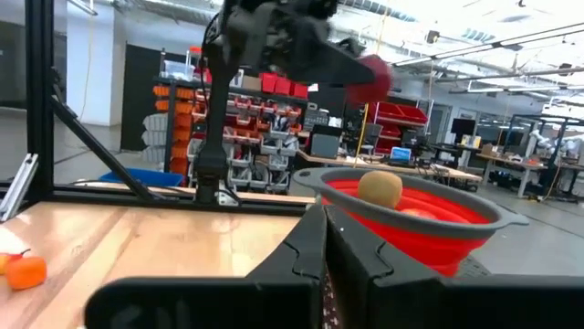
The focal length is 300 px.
Input: Which is closer to where the photo was taken from, the point at (539,17) or the point at (99,167)?
Output: The point at (99,167)
Input: Which is closer to where the photo was taken from, the point at (547,219) or the point at (331,160)?
Output: The point at (331,160)
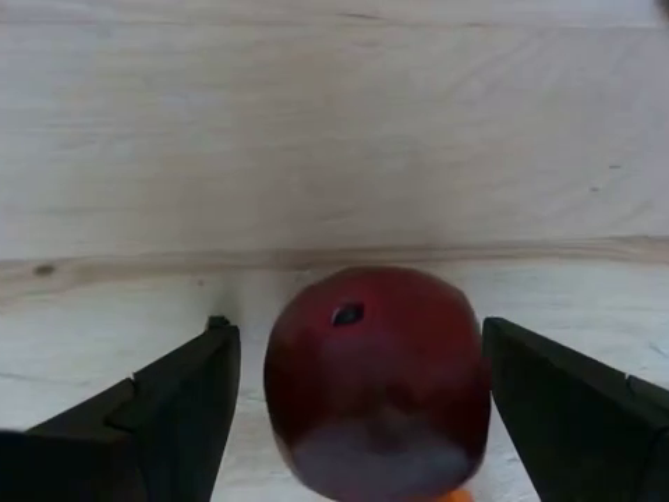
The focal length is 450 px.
Input: Which is closer to where the photo was taken from, the point at (271,412) or the point at (463,287)?
Output: The point at (271,412)
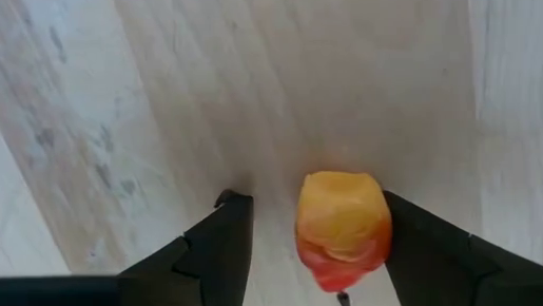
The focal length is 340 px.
Input: Which is closer to where the photo was taken from, the point at (401,207) or the point at (270,252)?
Output: The point at (401,207)
